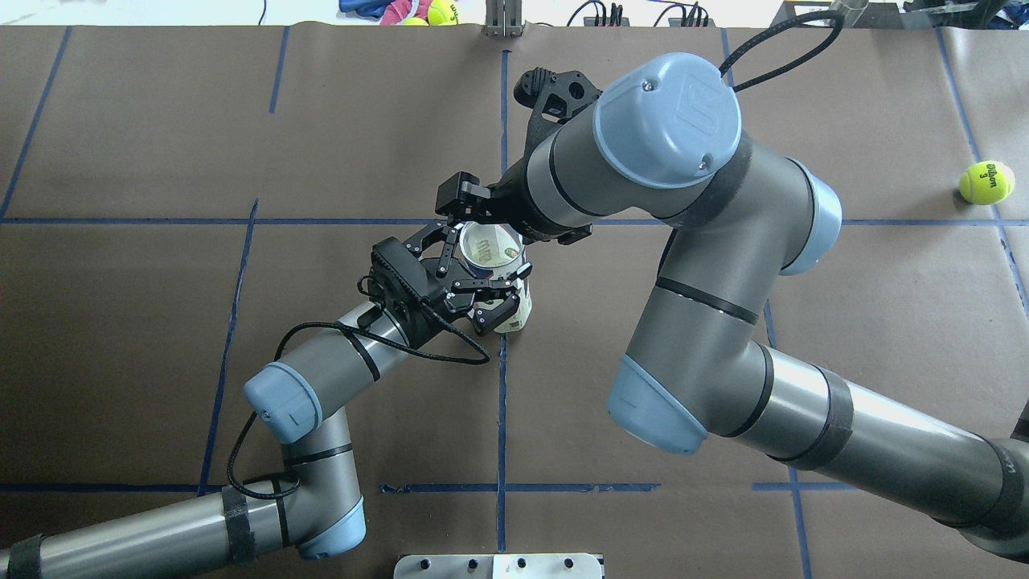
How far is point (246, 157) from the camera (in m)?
0.933
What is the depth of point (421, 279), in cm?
53.3
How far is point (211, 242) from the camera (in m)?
0.883
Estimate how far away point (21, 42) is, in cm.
102.2
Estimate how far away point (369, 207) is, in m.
0.901
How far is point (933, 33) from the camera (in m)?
1.039
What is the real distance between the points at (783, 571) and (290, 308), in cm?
77.0
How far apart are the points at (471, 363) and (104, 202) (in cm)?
65.1
